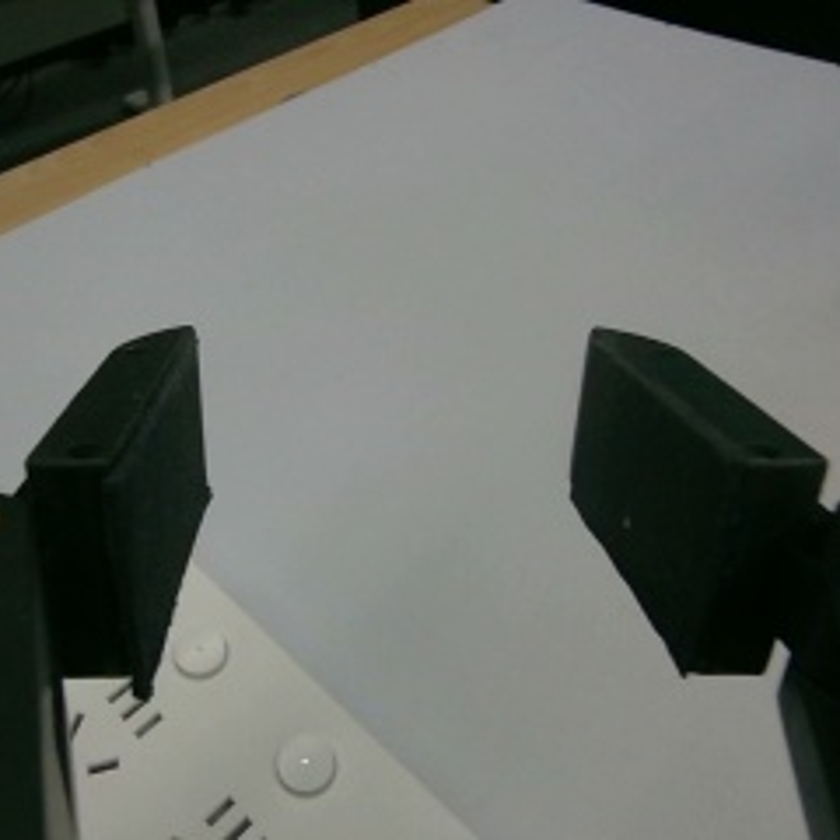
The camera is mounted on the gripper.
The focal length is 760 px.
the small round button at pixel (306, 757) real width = 1.5 cm
